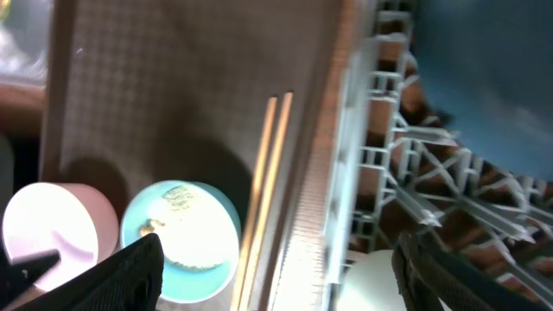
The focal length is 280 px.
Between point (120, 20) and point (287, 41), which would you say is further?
point (120, 20)

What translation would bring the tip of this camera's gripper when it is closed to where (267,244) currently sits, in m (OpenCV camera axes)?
(-0.006, 0.060, 0.198)

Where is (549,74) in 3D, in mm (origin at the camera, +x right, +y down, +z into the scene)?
(141, -41, 143)

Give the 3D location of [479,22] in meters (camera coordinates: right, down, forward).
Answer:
(0.113, -0.073, 0.153)

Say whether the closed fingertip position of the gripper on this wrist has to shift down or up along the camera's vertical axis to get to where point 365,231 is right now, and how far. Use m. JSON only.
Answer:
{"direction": "down", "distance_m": 0.039}

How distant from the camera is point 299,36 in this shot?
26.6cm

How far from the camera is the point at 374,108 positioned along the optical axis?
256mm

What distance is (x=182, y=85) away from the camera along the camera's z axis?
0.963ft

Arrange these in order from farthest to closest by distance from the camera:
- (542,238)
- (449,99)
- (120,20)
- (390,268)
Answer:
1. (120,20)
2. (542,238)
3. (390,268)
4. (449,99)

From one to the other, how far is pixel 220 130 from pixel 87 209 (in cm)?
15.7

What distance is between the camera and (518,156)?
0.167 m

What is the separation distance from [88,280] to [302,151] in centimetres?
22.6

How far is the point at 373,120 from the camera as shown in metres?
0.258

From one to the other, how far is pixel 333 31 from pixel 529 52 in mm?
152

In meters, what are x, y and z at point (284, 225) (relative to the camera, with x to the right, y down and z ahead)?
(0.011, 0.073, 0.287)

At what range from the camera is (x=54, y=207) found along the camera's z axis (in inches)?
11.96

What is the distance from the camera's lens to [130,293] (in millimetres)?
80

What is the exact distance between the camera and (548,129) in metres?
0.149

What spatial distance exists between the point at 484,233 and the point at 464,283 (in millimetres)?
232

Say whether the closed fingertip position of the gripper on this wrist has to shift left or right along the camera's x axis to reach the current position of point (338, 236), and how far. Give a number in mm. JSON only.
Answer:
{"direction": "right", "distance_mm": 42}

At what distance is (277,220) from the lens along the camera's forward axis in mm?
288

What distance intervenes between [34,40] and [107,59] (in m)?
0.095

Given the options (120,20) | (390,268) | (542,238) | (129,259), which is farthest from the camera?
(120,20)

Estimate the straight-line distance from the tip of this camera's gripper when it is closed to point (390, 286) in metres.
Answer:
0.138

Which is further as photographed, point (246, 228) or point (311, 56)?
point (246, 228)

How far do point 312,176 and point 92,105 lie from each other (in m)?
0.259

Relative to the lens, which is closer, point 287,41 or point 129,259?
point 129,259
